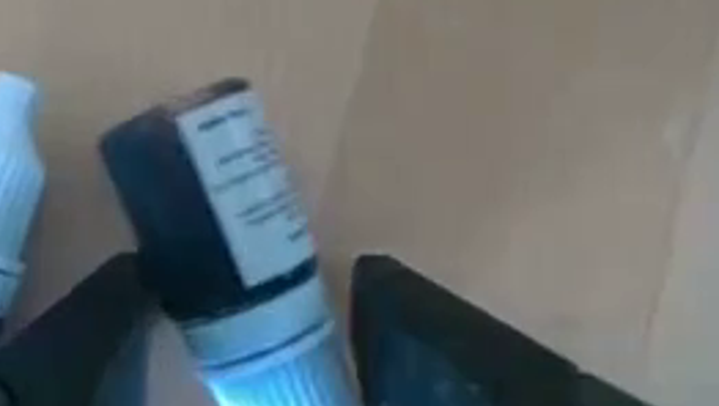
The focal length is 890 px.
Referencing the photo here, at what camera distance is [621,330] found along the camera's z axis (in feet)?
0.41

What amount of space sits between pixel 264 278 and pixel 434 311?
17mm

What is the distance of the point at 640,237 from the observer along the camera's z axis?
0.13m

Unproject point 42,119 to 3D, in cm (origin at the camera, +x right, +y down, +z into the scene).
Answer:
(-3.8, -1.0, 10.3)

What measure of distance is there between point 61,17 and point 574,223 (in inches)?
2.78

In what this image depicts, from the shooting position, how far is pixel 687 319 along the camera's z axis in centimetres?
12.8

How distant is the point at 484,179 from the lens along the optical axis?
0.12 m

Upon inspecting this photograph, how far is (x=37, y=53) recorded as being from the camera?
0.10 metres

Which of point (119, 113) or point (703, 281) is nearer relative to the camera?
point (119, 113)

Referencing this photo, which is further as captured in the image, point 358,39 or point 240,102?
point 358,39

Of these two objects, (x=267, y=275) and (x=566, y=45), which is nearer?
(x=267, y=275)

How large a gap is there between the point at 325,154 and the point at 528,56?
0.03 metres

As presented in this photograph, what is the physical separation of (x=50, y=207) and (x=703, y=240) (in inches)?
3.34

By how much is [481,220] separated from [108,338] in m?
0.05

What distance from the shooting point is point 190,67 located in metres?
0.11

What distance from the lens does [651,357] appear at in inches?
4.97

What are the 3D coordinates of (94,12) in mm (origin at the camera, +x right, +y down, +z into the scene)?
(-32, -24, 106)

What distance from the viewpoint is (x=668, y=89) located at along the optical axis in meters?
0.13

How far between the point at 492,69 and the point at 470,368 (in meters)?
0.05

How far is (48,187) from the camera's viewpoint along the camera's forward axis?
0.338 feet

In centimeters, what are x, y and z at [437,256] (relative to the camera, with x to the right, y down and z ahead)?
(0.9, 0.7, 11.8)
